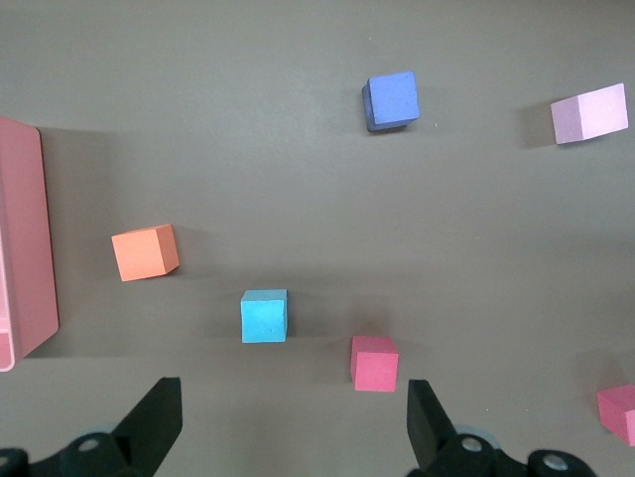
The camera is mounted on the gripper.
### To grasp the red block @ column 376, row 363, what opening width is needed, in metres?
Roughly 0.066 m

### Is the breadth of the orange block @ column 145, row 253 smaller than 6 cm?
No

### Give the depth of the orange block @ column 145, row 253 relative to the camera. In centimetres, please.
Roughly 50.6 cm

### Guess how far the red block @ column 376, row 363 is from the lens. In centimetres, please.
Roughly 54.2 cm

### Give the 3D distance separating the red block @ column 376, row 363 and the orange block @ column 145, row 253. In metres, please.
Roughly 0.349 m

